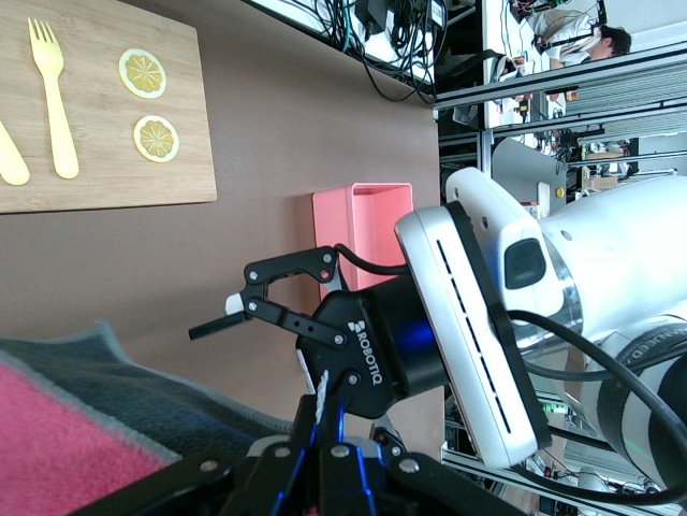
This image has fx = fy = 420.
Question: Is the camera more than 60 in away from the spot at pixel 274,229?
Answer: no

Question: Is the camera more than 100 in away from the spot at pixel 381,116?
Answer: no

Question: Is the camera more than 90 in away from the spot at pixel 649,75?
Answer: no

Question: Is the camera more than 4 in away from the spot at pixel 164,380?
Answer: yes

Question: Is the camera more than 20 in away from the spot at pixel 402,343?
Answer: no

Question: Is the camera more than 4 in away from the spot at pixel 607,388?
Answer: yes

